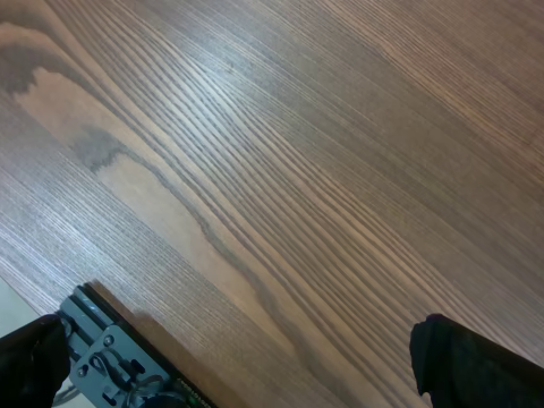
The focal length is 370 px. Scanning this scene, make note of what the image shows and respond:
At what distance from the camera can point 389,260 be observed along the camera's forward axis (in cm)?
34.6

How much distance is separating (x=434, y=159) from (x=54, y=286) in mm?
386

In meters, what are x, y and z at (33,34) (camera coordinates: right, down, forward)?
(-0.251, -0.178, 0.367)

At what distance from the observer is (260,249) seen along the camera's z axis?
349 millimetres

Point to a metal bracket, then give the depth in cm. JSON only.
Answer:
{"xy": [109, 351], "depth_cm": 32.4}

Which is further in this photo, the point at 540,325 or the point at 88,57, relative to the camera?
the point at 88,57

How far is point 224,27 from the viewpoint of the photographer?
0.362 meters

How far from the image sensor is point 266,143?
0.354 meters

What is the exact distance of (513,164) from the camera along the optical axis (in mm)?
349

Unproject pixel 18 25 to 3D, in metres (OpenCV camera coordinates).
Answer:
(-0.268, -0.189, 0.368)

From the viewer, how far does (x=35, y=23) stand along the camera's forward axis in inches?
14.47

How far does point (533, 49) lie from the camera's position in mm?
356

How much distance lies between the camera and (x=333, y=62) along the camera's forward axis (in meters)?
0.357

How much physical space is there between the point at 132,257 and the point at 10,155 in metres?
0.168

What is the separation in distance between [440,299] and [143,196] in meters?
0.294

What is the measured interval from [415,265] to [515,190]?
11.3 centimetres
